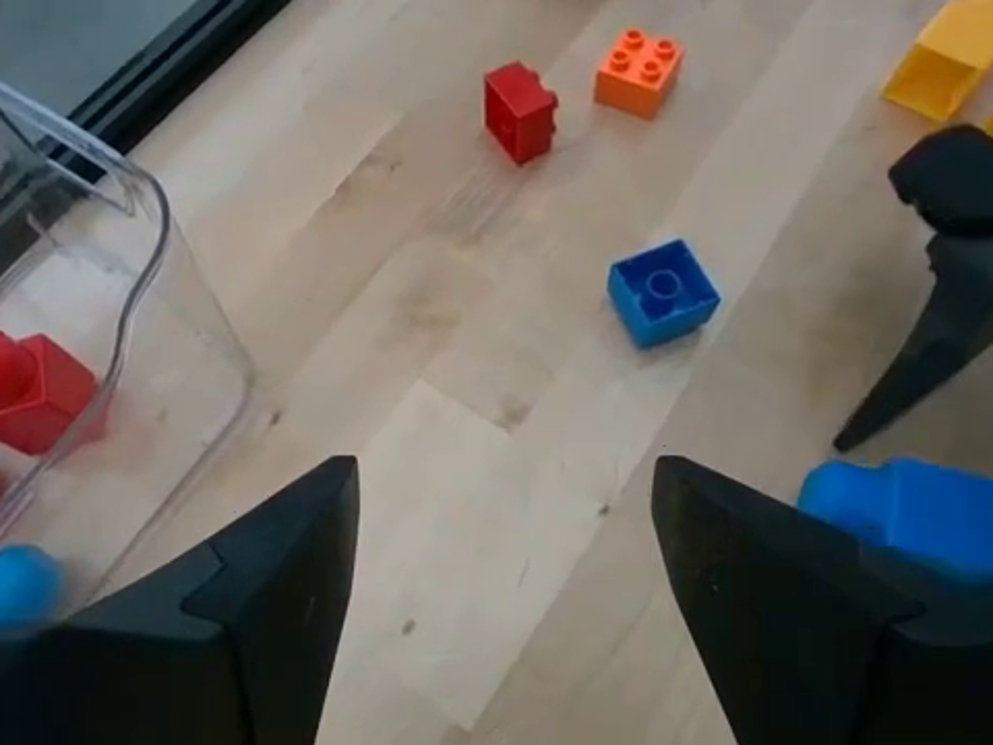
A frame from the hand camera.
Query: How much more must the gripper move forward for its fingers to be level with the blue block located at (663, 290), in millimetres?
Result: 174 mm
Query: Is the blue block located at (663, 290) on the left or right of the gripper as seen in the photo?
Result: Right
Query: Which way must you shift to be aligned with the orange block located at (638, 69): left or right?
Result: Right
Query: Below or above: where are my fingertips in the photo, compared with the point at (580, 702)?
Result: Above
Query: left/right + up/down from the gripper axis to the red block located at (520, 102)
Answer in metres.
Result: 0.025 m to the right; 0.069 m up
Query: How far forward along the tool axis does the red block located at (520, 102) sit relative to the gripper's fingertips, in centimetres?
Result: 22.7 cm
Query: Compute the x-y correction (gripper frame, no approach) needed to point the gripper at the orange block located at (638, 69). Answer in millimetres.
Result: 83 mm to the right; 85 mm up
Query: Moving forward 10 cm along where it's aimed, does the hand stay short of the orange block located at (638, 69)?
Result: Yes
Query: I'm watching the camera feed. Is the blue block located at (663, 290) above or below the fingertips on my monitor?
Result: Above
